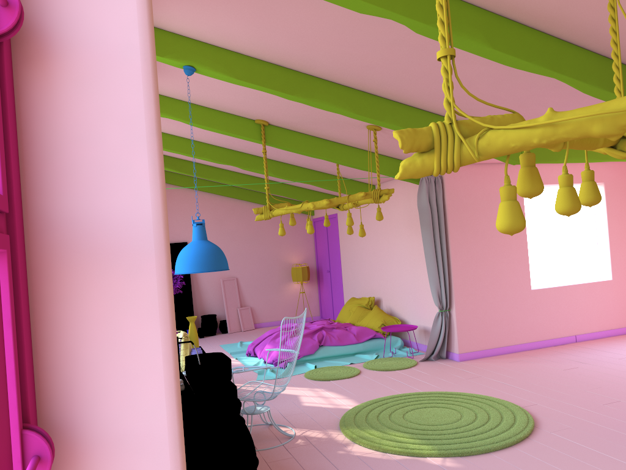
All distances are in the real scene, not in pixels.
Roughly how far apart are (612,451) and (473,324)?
3732 mm

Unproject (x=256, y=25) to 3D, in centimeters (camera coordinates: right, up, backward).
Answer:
(-49, 189, -474)

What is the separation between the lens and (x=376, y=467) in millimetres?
4475

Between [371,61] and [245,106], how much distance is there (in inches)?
94.1

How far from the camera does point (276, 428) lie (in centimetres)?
534

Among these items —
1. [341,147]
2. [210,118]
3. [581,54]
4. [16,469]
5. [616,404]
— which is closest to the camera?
[16,469]

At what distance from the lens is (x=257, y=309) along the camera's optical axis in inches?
519

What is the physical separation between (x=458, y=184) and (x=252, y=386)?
4204 mm

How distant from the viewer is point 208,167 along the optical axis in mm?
11063

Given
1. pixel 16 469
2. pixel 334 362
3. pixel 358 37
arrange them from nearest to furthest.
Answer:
pixel 16 469 → pixel 358 37 → pixel 334 362

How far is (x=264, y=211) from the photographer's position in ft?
24.4

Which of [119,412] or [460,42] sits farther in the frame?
[460,42]

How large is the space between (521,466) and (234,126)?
530 cm

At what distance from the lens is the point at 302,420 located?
5830 millimetres

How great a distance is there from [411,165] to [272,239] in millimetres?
11438

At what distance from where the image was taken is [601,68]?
4241mm

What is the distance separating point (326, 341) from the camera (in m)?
8.99

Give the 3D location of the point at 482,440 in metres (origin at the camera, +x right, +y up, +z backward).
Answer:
(1.48, -1.74, -4.73)

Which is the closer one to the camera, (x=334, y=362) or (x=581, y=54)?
(x=581, y=54)

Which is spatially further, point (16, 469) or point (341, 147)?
point (341, 147)

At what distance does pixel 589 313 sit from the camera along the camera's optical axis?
886 centimetres

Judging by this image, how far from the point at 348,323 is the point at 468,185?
3363mm

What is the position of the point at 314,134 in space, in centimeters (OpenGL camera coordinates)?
(2, 151, -769)
